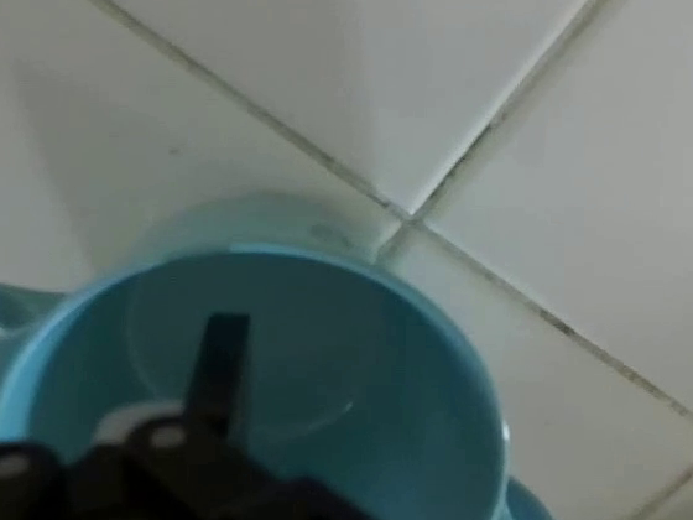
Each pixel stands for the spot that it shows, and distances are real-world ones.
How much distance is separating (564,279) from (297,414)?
2.94 inches

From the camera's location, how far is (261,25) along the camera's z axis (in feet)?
0.636

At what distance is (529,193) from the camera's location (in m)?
0.216

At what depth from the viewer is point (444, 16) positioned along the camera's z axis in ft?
0.644

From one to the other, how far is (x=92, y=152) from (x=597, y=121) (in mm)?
115

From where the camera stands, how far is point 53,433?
183mm

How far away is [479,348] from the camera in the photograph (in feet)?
0.763

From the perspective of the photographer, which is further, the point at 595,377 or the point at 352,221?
the point at 595,377

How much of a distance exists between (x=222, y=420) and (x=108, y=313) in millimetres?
92

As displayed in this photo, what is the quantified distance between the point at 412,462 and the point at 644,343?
7.3 centimetres

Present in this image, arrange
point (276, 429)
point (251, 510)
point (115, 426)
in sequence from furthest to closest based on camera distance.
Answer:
point (276, 429) > point (115, 426) > point (251, 510)

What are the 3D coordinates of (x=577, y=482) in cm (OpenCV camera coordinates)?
(6.3, 6.1, 25.4)

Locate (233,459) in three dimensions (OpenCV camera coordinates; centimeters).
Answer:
(-1.3, 2.4, 10.7)

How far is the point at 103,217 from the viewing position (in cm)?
20.9

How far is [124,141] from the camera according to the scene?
20.2 cm

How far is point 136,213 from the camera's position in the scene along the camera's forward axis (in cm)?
21.0

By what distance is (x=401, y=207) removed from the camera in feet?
0.704

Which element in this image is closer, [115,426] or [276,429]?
[115,426]

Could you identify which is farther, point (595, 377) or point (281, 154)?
point (595, 377)

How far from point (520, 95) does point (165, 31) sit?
0.262 ft

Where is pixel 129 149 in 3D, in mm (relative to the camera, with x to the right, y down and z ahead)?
(-49, -25, 203)

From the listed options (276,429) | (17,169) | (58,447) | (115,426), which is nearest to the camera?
(115,426)

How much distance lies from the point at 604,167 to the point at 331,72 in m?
0.068
